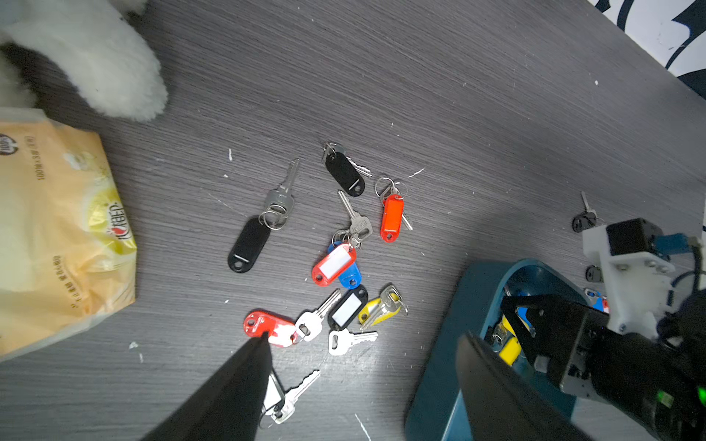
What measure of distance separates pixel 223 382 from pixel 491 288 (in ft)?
0.79

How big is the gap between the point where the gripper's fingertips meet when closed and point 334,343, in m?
0.17

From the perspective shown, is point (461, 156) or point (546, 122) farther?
point (546, 122)

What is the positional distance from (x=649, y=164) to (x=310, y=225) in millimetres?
611

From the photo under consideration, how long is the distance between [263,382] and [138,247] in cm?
17.7

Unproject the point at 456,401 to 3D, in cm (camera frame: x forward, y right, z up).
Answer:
(21.7, 8.7, -15.5)

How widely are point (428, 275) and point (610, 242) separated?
16.1 centimetres

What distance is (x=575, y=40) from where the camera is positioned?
375mm

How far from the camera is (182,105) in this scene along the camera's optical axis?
20.4 cm

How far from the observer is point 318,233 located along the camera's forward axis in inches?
9.52

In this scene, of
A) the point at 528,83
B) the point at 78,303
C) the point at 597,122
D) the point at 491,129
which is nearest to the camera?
the point at 78,303

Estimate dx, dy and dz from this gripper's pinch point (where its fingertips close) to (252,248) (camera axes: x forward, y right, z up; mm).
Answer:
(123, -94, 21)

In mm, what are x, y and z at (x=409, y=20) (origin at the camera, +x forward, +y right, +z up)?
(277, 58, 203)

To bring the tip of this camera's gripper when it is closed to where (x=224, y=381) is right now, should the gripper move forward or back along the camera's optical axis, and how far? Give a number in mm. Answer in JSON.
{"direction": "back", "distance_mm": 27}

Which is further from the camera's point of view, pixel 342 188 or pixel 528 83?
pixel 528 83

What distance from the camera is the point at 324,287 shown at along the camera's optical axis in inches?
9.60

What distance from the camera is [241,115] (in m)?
0.22

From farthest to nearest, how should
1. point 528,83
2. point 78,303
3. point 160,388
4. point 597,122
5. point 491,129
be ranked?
point 597,122 → point 528,83 → point 491,129 → point 160,388 → point 78,303

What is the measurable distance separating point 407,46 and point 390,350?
1.031 feet

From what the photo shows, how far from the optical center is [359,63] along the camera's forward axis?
0.839ft

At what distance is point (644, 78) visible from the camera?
1.430 feet

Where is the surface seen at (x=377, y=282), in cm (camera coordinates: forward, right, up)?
(26.3, 2.1, -6.9)

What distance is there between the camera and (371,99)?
26.1 centimetres

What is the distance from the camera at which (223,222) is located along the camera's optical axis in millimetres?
214

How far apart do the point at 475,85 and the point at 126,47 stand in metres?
0.34

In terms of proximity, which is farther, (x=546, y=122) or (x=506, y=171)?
(x=546, y=122)

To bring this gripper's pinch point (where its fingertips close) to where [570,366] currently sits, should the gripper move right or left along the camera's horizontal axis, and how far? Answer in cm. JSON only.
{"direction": "right", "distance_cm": 16.6}
